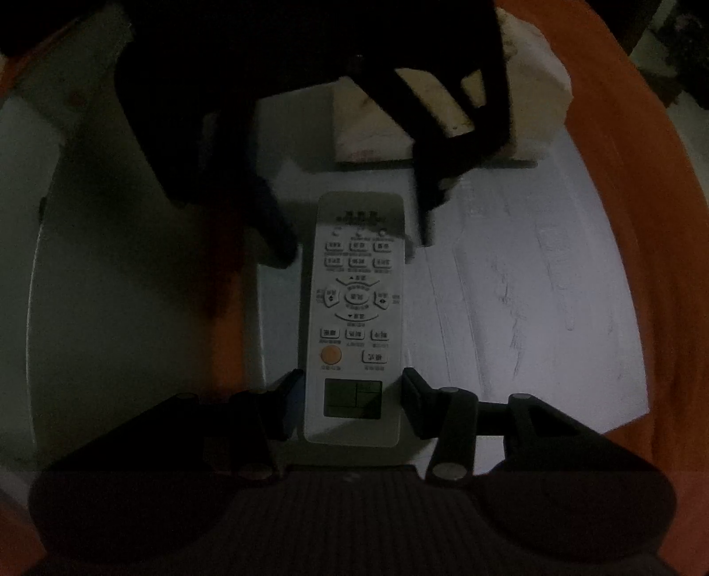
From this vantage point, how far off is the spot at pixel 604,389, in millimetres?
174 mm.
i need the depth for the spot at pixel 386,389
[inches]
5.6 in.
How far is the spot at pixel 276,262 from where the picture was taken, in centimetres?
20.2 cm.
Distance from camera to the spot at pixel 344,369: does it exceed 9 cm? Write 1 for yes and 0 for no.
1
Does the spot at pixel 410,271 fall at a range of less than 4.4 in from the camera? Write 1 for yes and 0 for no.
0
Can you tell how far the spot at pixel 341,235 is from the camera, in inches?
6.2 in.
